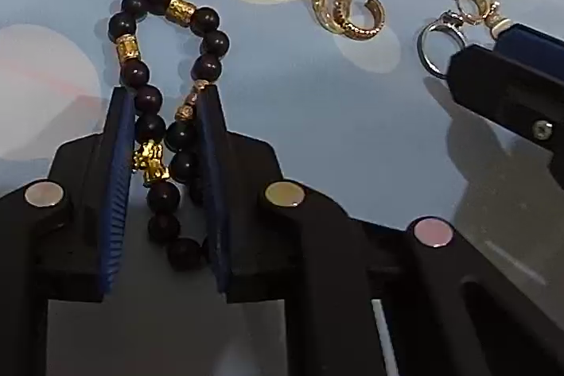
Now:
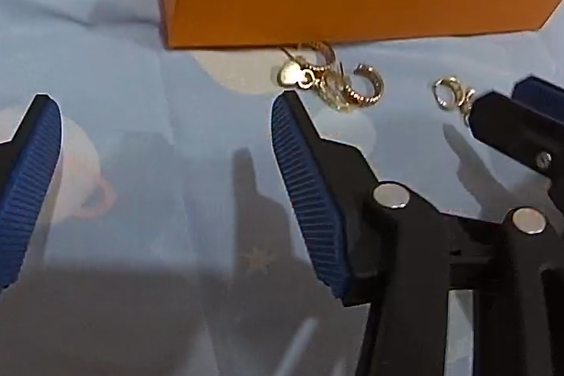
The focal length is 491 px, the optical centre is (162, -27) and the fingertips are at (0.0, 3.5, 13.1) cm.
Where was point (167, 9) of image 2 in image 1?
out of view
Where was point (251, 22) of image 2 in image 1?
out of view
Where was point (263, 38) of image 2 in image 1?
out of view
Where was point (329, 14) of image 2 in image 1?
out of view
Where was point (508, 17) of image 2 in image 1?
out of view
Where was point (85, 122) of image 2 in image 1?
[82, 41]
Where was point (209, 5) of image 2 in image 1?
out of view
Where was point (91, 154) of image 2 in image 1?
[91, 78]
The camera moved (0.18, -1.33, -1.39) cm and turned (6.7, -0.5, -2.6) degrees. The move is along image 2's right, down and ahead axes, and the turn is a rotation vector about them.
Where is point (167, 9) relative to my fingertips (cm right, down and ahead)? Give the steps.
Same point in image 1: out of view, so can't triangulate
Estimated depth ≈ 17.2 cm
Right of the camera = (x - centre x) * depth / focal length = (167 - 162) * 17.2 / 491 = 0.2 cm
Down from the camera = (y - centre y) * depth / focal length = (9 - (-27)) * 17.2 / 491 = 1.3 cm
Offset = (right, down, depth) - fingertips = (0.2, 1.3, 17.2) - (0.0, 3.5, 13.1) = (0.2, -2.2, 4.1) cm
Between the fingers? no
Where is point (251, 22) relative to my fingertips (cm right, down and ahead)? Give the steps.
Same point in image 1: out of view, so can't triangulate
Estimated depth ≈ 16.9 cm
Right of the camera = (x - centre x) * depth / focal length = (251 - 162) * 16.9 / 491 = 3.1 cm
Down from the camera = (y - centre y) * depth / focal length = (22 - (-27)) * 16.9 / 491 = 1.7 cm
Offset = (right, down, depth) - fingertips = (3.1, 1.7, 16.9) - (0.0, 3.5, 13.1) = (3.1, -1.8, 3.8) cm
Between the fingers? no
